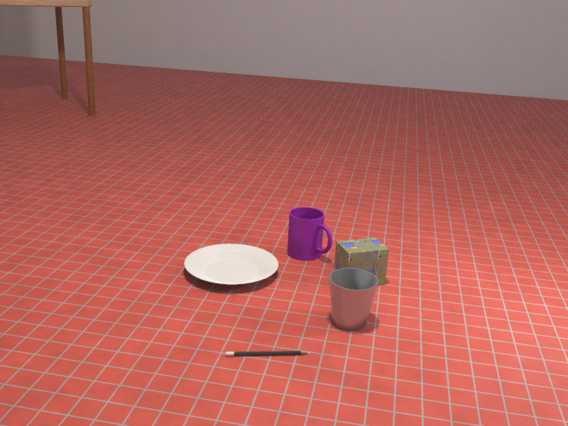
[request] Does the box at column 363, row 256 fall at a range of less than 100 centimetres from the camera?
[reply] No
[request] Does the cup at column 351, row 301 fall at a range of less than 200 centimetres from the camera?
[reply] Yes
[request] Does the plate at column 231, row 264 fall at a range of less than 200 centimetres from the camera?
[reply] Yes
